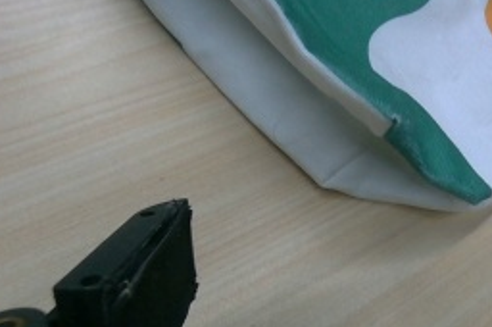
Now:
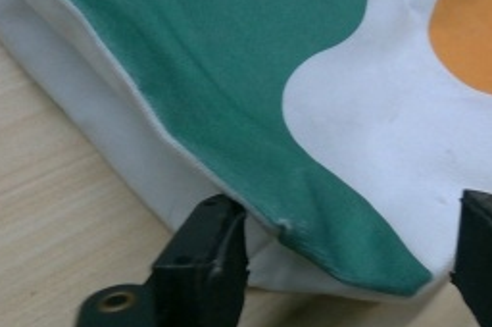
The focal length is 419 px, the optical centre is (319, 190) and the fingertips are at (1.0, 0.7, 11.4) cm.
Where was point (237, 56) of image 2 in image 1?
[333, 10]
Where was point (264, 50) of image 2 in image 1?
[353, 9]
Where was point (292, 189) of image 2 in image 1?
[396, 100]
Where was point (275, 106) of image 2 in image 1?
[363, 52]
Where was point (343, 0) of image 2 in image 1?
out of view
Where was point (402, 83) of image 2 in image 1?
[463, 52]
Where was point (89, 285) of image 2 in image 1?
[206, 178]
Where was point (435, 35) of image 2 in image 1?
[491, 16]
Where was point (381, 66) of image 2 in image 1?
[445, 36]
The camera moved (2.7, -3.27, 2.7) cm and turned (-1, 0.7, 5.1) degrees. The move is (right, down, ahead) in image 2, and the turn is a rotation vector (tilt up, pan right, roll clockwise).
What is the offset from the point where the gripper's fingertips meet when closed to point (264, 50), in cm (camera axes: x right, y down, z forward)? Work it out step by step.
Same point in image 1: (353, 9)
Lens distortion: small
Corrected for the turn = (353, 9) rotated by (1, -0.7, -5.1) degrees = (331, -2)
Disparity in x = 331 - 264 = 67 px
Pixels from centre = 331 - 319 = 12 px
Depth = (focal length * move right - pixels from centre * move ahead) / disparity = (419 * 2.7 - 12 * 2.7) / 67 = (1131.3 - 32.4) / 67 = 1098.9 / 67 = 16.4 cm
Right of the camera = (x - centre x) * depth / focal length = (264 - 319) * 16.4 / 419 = -2.2 cm
Down from the camera = (y - centre y) * depth / focal length = (50 - 190) * 16.4 / 419 = -5.5 cm
Offset = (right, down, depth) - fingertips = (-2.2, -5.5, 16.4) - (1.0, 0.7, 11.4) = (-3.2, -6.2, 5.0) cm
If I closed now, would that point be between the fingertips? no
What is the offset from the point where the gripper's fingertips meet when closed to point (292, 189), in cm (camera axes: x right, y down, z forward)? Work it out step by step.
Same point in image 1: (396, 100)
Lens distortion: small
Corrected for the turn = (396, 100) rotated by (1, -0.7, -5.1) degrees = (382, 86)
Disparity in y = 86 - 189 = -103 px
Pixels from centre = 86 - 190 = -104 px
Depth = (focal length * move down - pixels from centre * move ahead) / disparity = (419 * (-3.27) - (-104) * 2.7) / (-103) = (-1370.13 - (-280.8)) / (-103) = -1089.33 / (-103) = 10.6 cm
Right of the camera = (x - centre x) * depth / focal length = (292 - 319) * 10.6 / 419 = -0.7 cm
Down from the camera = (y - centre y) * depth / focal length = (189 - 190) * 10.6 / 419 = 0.0 cm
Offset = (right, down, depth) - fingertips = (-0.7, 0.0, 10.6) - (1.0, 0.7, 11.4) = (-1.7, -0.7, -0.8) cm
If I closed now, would that point be between the fingertips? yes
